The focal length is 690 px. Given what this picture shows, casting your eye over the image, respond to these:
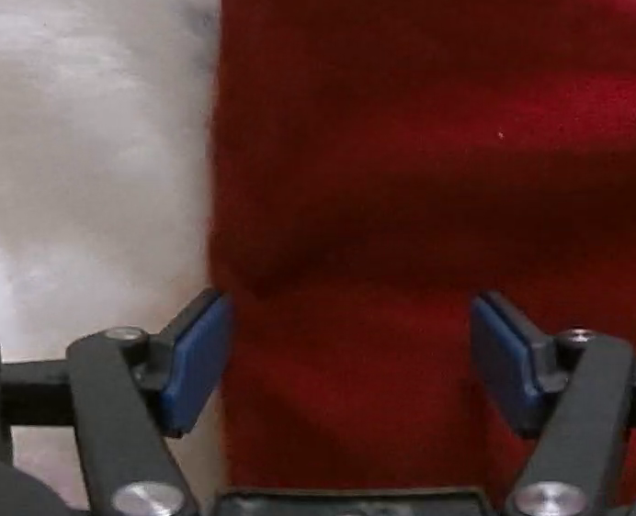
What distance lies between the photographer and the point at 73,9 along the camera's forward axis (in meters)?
0.20

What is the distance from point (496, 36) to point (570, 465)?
14.7cm

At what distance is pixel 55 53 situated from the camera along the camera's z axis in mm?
192

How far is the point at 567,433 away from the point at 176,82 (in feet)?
0.50

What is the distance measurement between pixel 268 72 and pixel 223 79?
13 millimetres

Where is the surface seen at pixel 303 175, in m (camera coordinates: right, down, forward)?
(-0.004, -0.021, 0.177)

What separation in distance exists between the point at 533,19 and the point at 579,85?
0.03 metres

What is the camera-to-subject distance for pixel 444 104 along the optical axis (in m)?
0.18

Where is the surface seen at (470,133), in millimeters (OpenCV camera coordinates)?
(41, -33, 178)

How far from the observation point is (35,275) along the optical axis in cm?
17.1

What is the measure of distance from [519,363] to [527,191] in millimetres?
77

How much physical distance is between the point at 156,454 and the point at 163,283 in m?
0.10

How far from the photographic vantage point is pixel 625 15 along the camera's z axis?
0.19m

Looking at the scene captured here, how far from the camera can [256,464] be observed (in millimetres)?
161

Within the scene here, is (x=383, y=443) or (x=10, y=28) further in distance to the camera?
(x=10, y=28)

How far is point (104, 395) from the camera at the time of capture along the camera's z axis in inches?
3.47

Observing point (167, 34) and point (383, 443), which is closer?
point (383, 443)

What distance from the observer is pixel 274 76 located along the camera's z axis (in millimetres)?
185

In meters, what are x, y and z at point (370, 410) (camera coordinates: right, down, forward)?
(0.012, 0.037, 0.161)

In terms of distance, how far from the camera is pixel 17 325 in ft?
0.55
